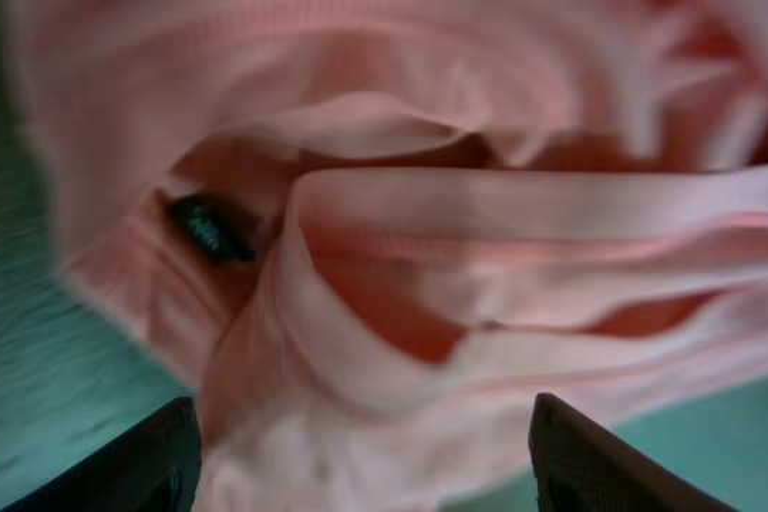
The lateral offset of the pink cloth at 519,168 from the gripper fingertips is 3.4cm to the right.
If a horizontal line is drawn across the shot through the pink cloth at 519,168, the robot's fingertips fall below it.
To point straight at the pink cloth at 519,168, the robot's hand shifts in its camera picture up.
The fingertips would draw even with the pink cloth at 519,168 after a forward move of 2.9cm.
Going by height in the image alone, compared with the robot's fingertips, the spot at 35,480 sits lower.
